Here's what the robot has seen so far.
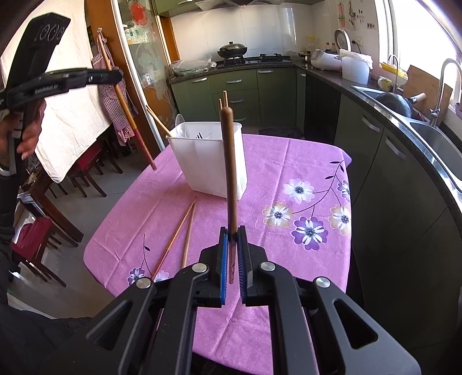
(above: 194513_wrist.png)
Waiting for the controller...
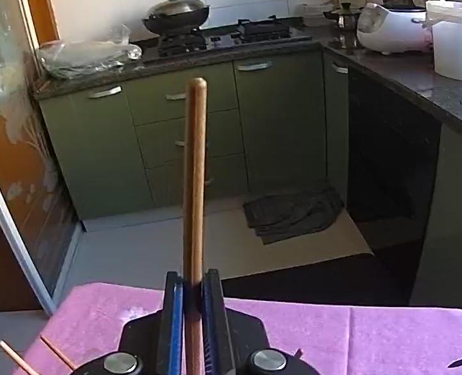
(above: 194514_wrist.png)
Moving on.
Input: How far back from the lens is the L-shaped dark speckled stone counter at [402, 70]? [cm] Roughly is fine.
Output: It's 113 cm away.
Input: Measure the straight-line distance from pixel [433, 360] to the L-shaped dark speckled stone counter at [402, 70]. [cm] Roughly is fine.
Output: Close to 98 cm.
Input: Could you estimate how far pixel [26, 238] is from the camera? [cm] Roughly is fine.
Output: That's 135 cm.
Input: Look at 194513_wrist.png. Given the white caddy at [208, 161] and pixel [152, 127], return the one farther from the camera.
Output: Pixel [152, 127], by depth.
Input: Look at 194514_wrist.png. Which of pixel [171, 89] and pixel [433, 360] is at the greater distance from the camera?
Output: The more distant is pixel [171, 89].
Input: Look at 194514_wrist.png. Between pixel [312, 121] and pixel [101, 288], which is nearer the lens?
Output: Pixel [101, 288] sits closer.
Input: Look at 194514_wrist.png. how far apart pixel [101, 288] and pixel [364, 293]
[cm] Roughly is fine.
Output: approx 110 cm
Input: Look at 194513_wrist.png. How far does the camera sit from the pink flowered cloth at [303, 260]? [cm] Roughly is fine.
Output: About 27 cm from the camera.
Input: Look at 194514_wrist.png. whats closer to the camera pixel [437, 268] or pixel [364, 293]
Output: It looks like pixel [437, 268] is nearer.
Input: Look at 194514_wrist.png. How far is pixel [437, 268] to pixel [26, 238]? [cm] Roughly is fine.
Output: Best guess: 140 cm.
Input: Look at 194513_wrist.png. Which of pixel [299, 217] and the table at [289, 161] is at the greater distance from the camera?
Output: The table at [289, 161] is further.
